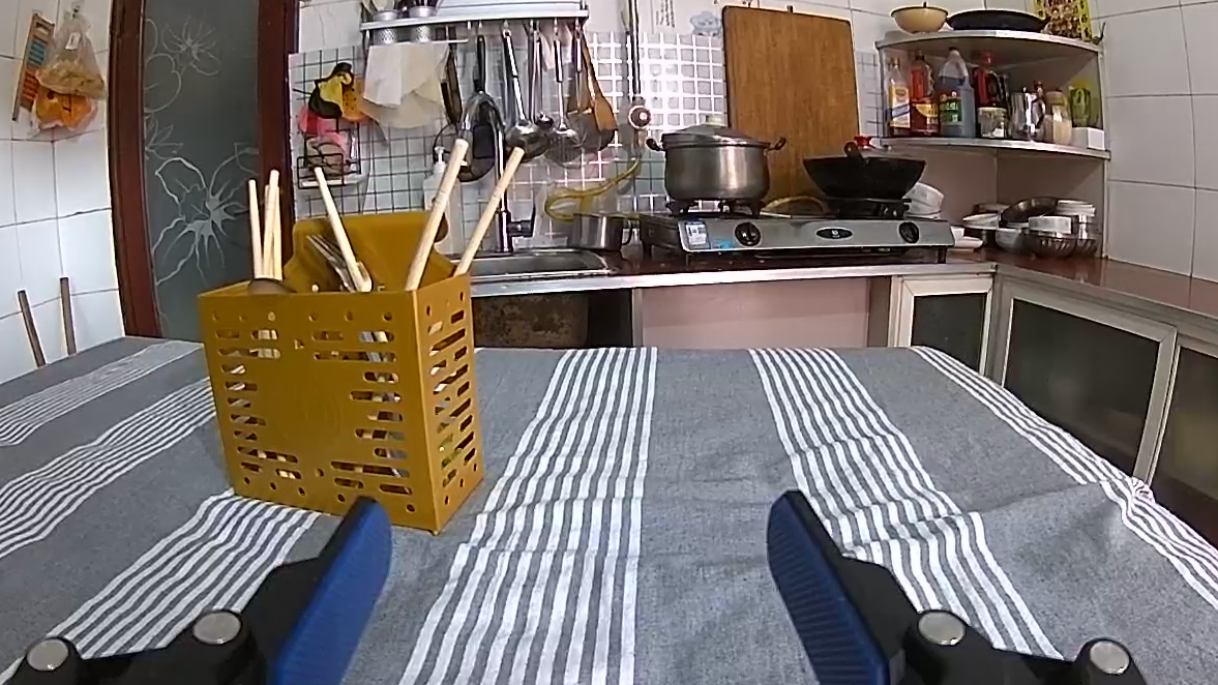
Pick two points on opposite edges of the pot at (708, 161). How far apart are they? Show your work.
Physical span: about 16.6 cm
Edges: (716, 125), (716, 200)
Span in the image = 200 - 125 = 75 px
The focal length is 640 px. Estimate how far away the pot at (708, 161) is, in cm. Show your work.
Depth = focal length * physical span / span in the image = 640 * 16.6 / 75 = 141.7 cm
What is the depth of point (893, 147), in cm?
174.4
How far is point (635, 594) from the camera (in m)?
0.26
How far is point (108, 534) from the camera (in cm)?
28.6
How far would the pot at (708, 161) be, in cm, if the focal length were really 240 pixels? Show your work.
Depth = focal length * physical span / span in the image = 240 * 16.6 / 75 = 53.1 cm
